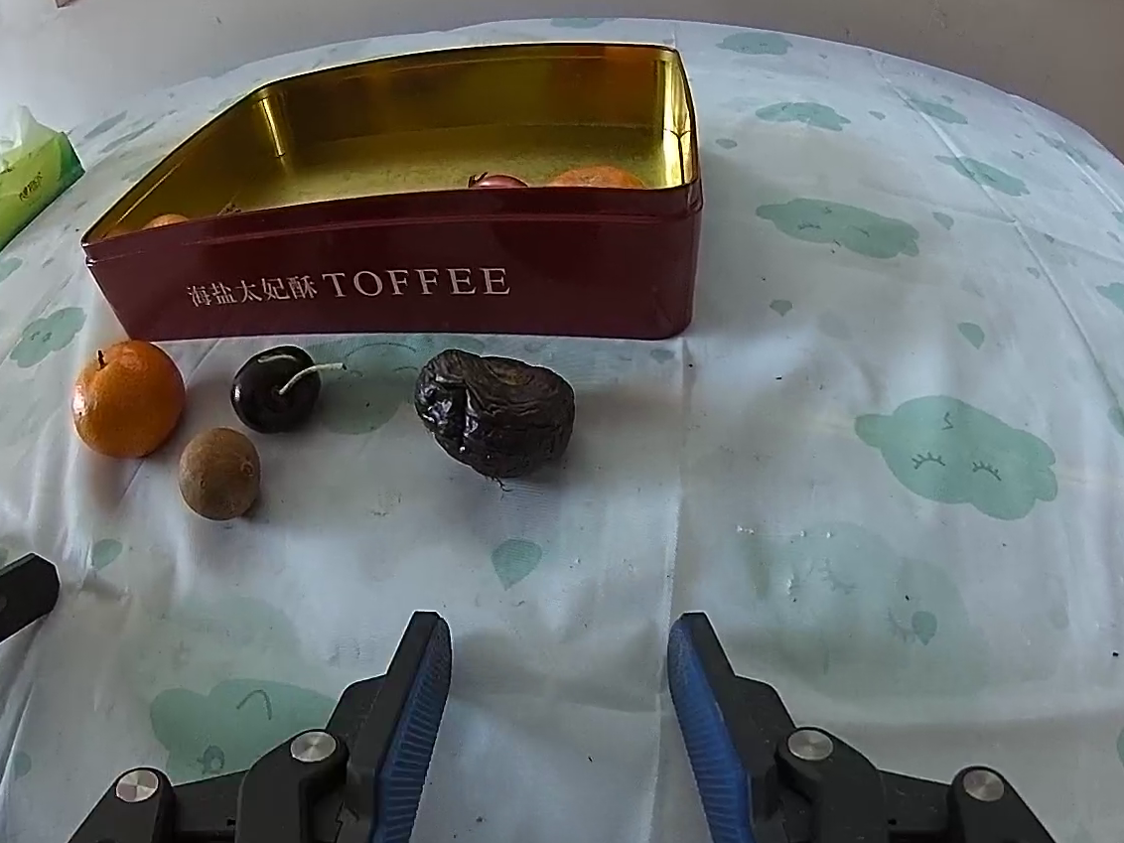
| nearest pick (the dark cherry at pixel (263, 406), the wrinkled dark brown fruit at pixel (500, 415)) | wrinkled dark brown fruit |
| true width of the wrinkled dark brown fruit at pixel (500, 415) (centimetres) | 3.8 |
